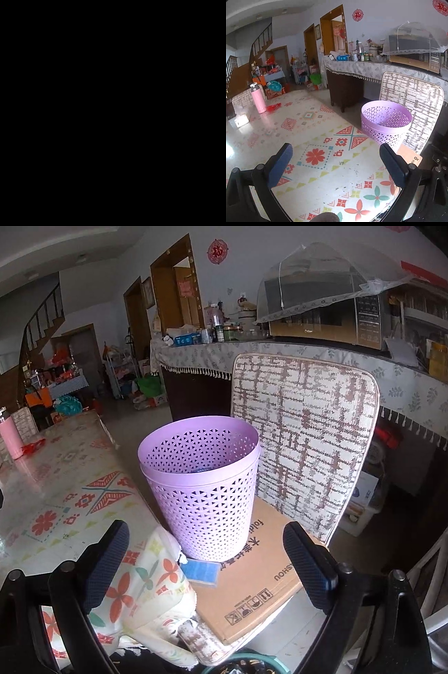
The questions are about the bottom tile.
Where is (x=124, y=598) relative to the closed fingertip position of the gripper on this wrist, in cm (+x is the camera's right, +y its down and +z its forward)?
(-8.2, 9.5, 2.0)

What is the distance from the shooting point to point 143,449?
36.2cm

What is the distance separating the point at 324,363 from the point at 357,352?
1.008 feet

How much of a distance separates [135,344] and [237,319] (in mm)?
2744

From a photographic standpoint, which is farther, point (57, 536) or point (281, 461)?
point (281, 461)

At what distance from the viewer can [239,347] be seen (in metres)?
0.933

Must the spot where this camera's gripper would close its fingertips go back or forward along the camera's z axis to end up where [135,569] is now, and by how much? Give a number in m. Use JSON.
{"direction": "forward", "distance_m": 0.050}

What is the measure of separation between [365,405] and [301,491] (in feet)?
0.897

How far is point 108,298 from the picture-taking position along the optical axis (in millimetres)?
3339

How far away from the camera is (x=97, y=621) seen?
120 millimetres

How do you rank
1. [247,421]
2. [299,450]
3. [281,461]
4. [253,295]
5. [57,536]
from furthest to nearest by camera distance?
[253,295] > [247,421] > [281,461] > [299,450] > [57,536]

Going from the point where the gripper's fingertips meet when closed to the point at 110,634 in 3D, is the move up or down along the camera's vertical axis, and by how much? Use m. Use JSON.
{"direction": "down", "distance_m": 0.127}

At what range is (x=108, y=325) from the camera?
369.2 centimetres

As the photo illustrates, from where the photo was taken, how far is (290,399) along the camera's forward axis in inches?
18.76

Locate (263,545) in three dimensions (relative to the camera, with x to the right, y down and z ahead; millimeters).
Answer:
(93, 215, 443)

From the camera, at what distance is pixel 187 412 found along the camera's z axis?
1.715 m

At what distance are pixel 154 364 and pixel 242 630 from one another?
194.7cm

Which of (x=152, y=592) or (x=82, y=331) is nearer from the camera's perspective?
(x=152, y=592)

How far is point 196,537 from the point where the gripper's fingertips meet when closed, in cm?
25.0

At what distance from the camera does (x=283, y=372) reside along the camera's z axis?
481 millimetres

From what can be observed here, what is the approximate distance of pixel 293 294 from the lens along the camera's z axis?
60.8cm

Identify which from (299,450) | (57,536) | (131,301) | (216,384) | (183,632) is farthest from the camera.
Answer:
(131,301)

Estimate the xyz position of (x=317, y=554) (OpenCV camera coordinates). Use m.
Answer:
(0.041, 0.044, 0.077)

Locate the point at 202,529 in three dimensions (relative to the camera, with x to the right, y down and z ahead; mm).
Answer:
(-35, 131, 332)

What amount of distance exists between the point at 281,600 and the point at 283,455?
35.2 centimetres

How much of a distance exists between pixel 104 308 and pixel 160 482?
17.226ft

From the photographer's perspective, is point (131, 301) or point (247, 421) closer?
point (247, 421)
